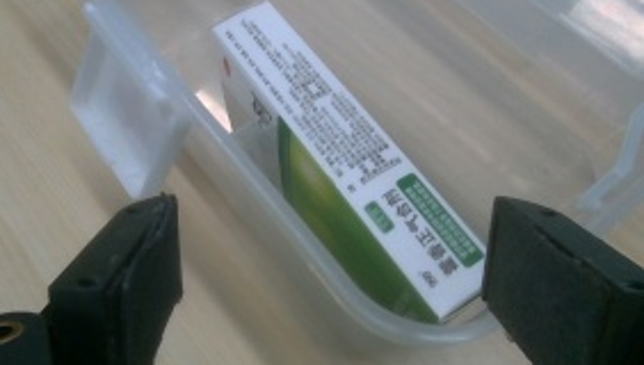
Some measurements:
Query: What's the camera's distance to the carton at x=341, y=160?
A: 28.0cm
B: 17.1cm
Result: B: 17.1cm
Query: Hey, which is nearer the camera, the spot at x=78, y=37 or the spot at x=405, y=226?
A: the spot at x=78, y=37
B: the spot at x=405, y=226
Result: B: the spot at x=405, y=226
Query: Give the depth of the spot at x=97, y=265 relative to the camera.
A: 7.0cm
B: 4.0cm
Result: A: 7.0cm
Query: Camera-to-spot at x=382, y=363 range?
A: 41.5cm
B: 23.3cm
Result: B: 23.3cm
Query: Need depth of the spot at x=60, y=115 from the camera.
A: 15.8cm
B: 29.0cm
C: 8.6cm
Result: B: 29.0cm
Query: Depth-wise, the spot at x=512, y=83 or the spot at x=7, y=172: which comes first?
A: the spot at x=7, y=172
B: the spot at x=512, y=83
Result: A: the spot at x=7, y=172
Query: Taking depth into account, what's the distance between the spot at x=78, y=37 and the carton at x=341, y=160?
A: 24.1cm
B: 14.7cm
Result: A: 24.1cm
